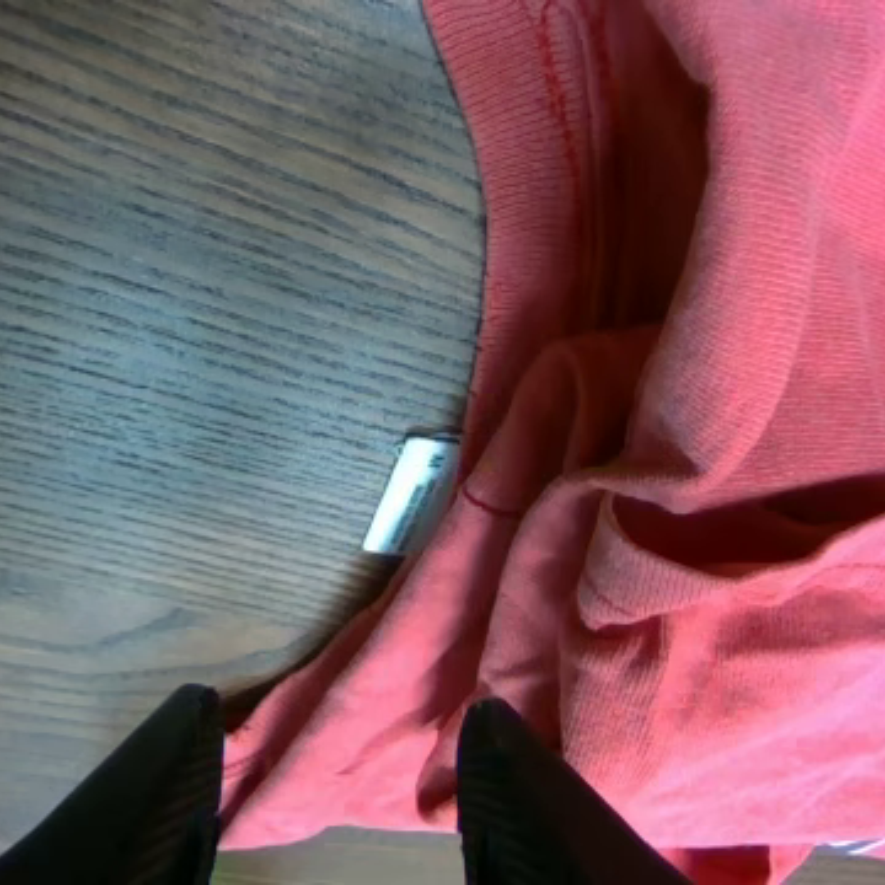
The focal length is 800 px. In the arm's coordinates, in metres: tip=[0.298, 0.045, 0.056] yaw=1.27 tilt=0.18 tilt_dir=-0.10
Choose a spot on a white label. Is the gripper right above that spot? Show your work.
White label: pixel (419, 490)
Where the gripper would land: (330, 413)
Gap right in the picture ~ 0.019 m
Gap up in the picture ~ -0.019 m
Picture right, in the arm's axes = (cos(yaw), sin(yaw)) = (cos(1.27), sin(1.27)) = (0.296, 0.955)
Picture up, in the arm's axes = (-sin(yaw), cos(yaw)) = (-0.955, 0.296)
Move = gap right * picture right + gap up * picture up = 0.019 * (0.296, 0.955) + (-0.019) * (-0.955, 0.296) = (0.024, 0.013) m
New position = tip + move = (0.298, 0.045) + (0.024, 0.013) = (0.322, 0.058) m
Length of the move = sqrt(0.024**2 + 0.013**2) = 0.027 m
Lined up (within 0.02 m)? 0.027 >= 0.02, so no
